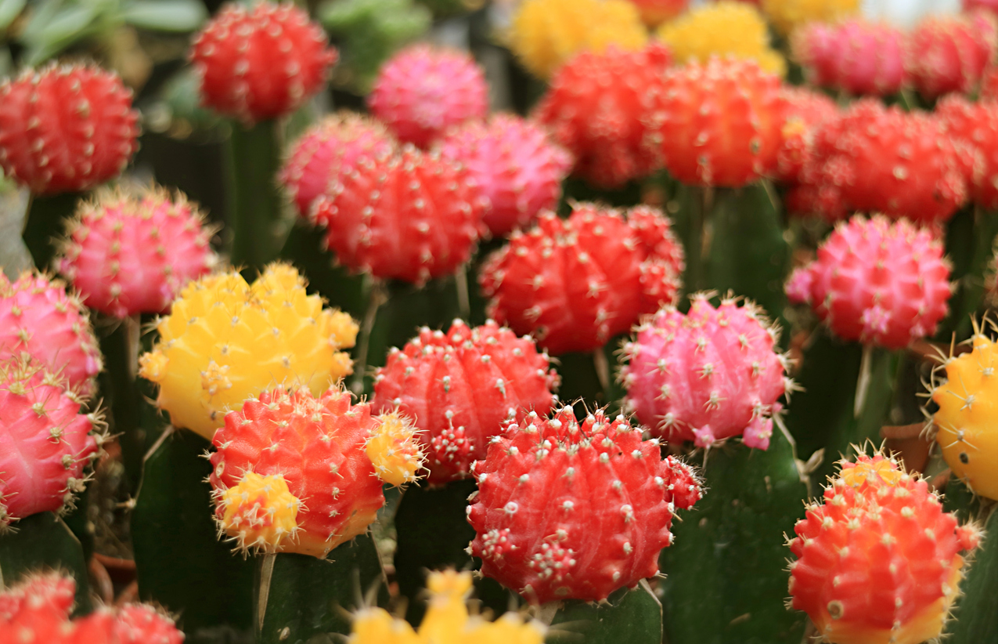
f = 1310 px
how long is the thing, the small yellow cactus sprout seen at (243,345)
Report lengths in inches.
Probably 1.8 inches.

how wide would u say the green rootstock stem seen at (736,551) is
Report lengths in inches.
It's about 1.0 inches across.

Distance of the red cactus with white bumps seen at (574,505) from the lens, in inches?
9.5 inches or so.

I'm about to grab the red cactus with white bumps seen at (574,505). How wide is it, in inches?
Just about 1.7 inches.

